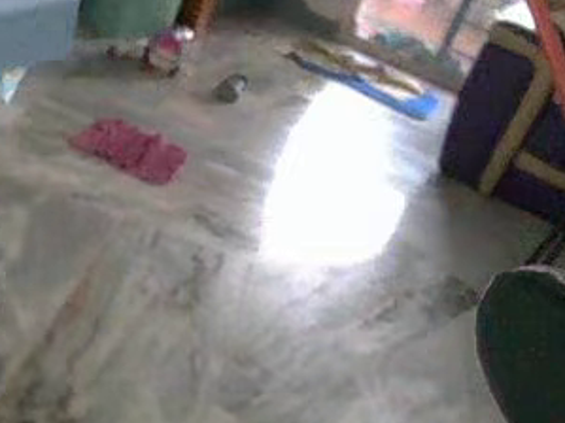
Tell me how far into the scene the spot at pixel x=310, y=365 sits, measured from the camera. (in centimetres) Roughly 139.4 cm from the viewpoint.
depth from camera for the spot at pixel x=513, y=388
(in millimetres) It's about 98 mm away.
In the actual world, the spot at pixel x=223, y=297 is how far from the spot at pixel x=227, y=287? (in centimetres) That's roughly 3.9 cm.
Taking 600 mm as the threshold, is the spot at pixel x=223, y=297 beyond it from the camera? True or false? true
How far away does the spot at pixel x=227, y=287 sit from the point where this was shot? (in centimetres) About 150.5 cm from the camera.
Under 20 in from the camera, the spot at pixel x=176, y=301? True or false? false
